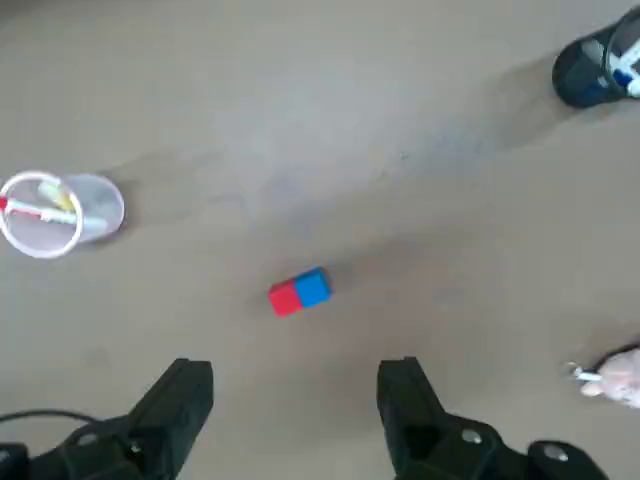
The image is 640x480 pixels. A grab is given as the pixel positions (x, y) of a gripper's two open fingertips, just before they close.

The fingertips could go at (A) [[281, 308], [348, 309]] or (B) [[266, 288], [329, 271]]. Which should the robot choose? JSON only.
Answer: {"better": "B", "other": "finger_hits_object"}

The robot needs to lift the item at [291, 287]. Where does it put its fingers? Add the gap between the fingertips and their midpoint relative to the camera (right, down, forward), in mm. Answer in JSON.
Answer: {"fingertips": [[289, 266], [311, 310]], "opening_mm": 68, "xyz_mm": [-30, 59, 512]}

